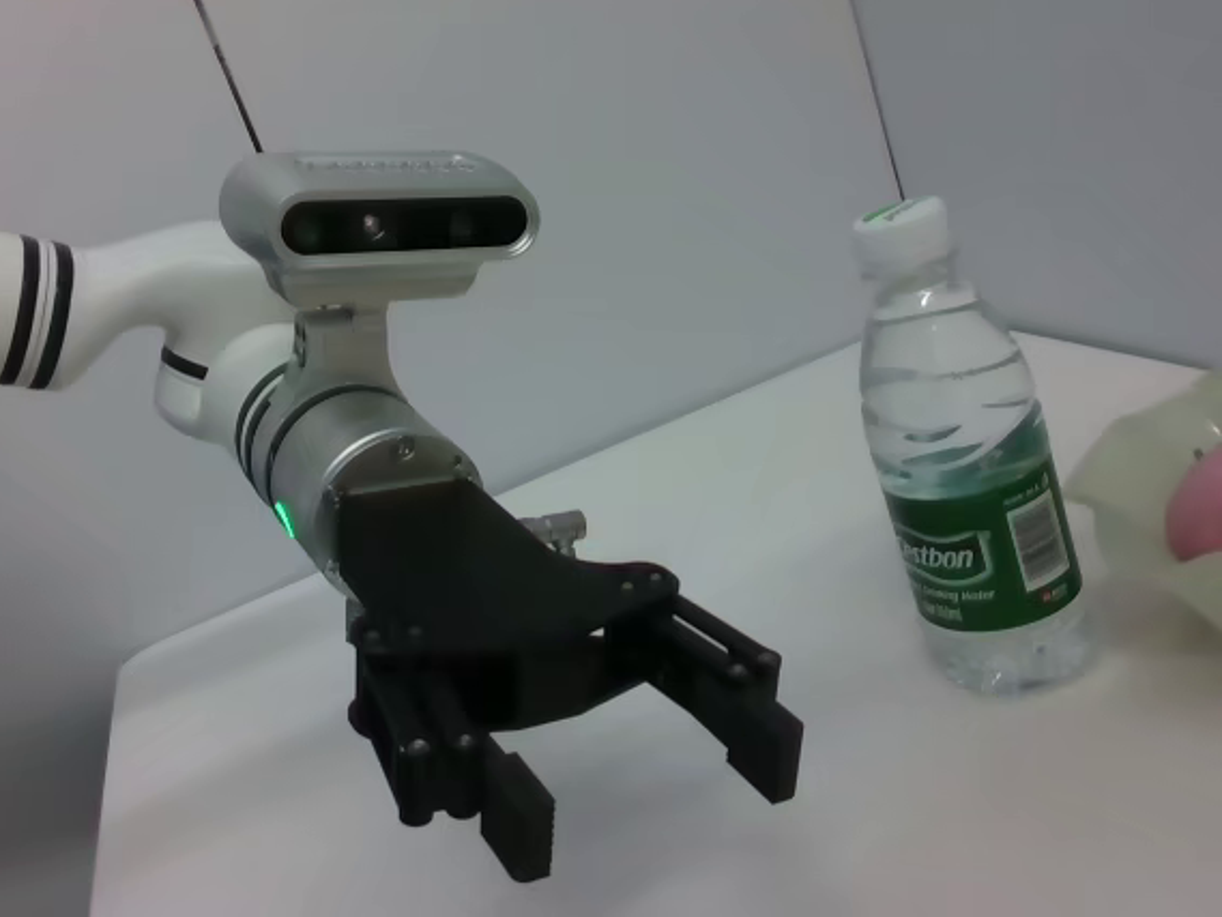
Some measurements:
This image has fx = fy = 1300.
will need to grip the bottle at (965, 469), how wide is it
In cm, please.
Around 5.7 centimeters

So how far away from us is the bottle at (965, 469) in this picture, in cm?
Around 44.1 centimeters

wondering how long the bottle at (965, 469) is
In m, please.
Around 0.179 meters

